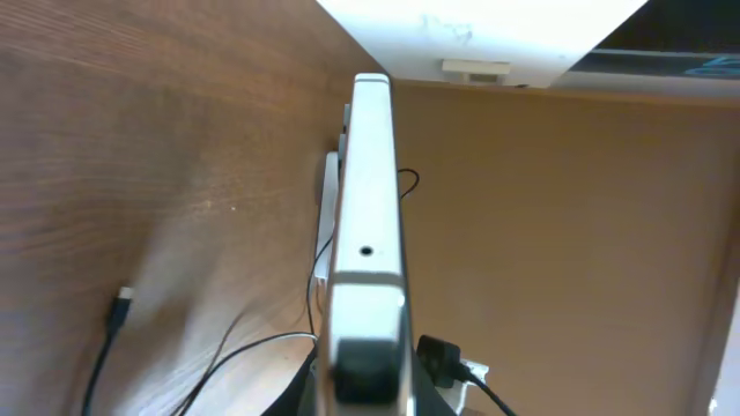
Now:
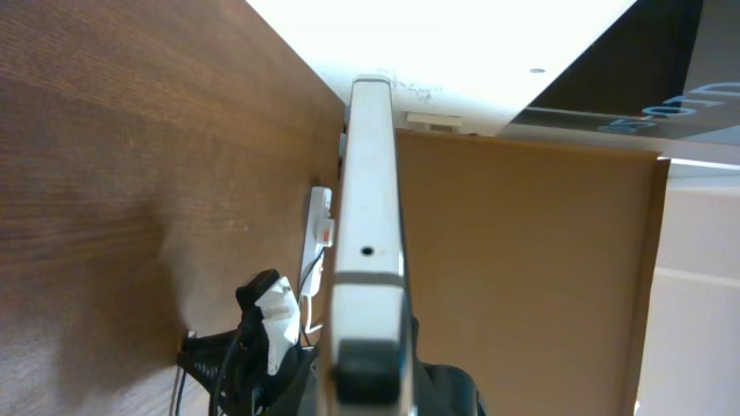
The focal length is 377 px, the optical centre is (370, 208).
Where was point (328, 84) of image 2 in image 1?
[343, 25]
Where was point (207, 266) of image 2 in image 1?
[176, 261]
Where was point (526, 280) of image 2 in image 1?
[579, 257]
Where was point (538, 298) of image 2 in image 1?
[592, 278]
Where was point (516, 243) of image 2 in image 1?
[569, 214]
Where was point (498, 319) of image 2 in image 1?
[544, 299]
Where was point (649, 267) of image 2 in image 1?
[739, 246]
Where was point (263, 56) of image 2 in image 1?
out of view
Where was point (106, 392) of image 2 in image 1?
out of view
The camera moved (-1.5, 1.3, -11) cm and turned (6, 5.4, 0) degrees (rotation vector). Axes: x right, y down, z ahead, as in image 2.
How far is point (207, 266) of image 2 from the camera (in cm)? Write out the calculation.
Match in image 1: (176, 261)
Lens distortion: small
Corrected for the turn = (176, 261) rotated by (-6, -5.4, 0) degrees = (124, 306)
Disparity in x = 124 - 207 = -83 px
Pixels from centre = 124 - 370 = -246 px
Depth = (focal length * move right - pixels from centre * move ahead) / disparity = (377 * (-1.5) - (-246) * (-11)) / (-83) = (-565.5 - 2706) / (-83) = -3271.5 / (-83) = 39.4 cm
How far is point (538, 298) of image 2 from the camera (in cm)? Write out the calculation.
Match in image 1: (592, 278)
Lens distortion: small
Corrected for the turn = (592, 278) rotated by (-6, -5.4, 0) degrees = (551, 315)
Disparity in y = 315 - 298 = 17 px
Pixels from centre = 315 - 208 = 107 px
Depth = (focal length * move down - pixels from centre * move ahead) / disparity = (377 * 1.3 - 107 * (-11)) / 17 = (490.1 - (-1177)) / 17 = 1667.1 / 17 = 98.1 cm
